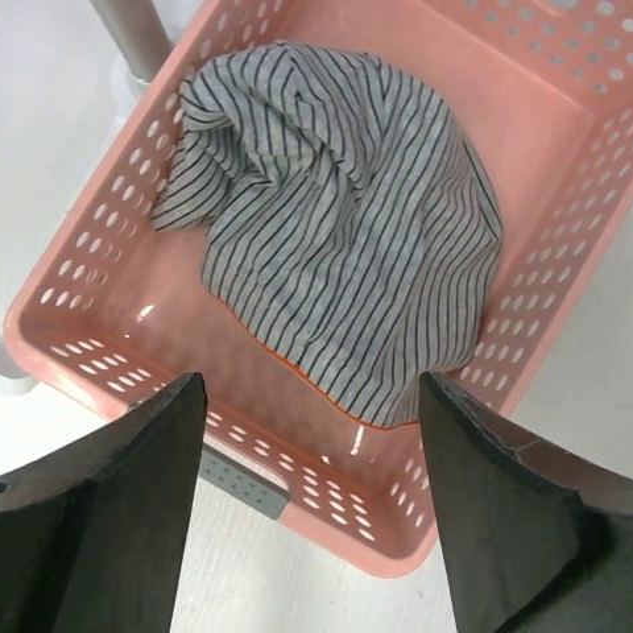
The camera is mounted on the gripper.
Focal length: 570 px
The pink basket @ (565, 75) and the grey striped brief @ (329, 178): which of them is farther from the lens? pink basket
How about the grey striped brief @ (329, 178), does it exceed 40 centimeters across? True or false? false
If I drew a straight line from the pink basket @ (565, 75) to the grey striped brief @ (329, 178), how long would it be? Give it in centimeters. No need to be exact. 17
